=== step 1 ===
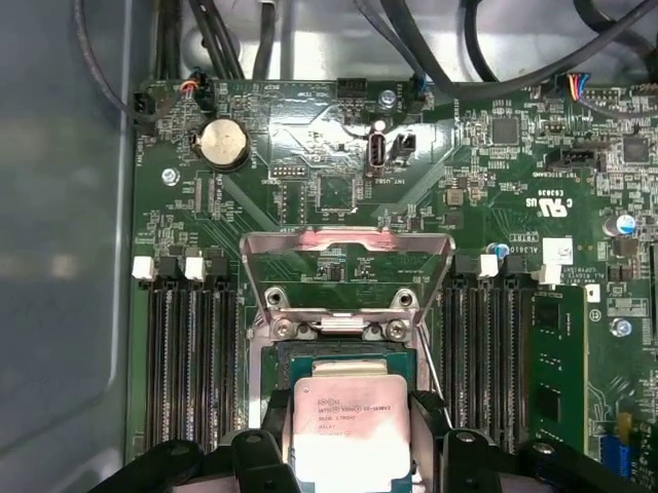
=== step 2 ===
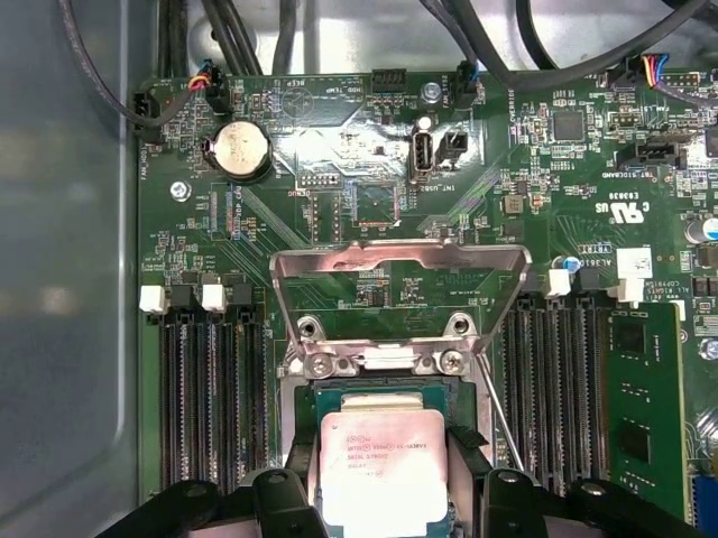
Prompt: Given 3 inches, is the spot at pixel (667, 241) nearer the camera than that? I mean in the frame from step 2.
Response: No.

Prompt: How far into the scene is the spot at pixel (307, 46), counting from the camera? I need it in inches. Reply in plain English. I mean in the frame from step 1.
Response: Its depth is about 7.7 inches.

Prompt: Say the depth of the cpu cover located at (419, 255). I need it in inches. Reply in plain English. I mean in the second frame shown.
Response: Approximately 6.4 inches.

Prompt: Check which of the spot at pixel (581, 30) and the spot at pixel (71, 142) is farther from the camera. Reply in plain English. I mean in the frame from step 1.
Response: The spot at pixel (581, 30) is further.

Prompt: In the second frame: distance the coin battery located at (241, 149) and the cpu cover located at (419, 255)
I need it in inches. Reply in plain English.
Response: Around 3.0 inches, point to point.

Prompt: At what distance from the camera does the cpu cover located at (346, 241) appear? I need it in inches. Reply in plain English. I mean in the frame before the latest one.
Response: 6.9 inches or so.

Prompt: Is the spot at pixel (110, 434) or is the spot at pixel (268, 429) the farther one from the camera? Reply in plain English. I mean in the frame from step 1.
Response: The spot at pixel (110, 434) is the more distant one.

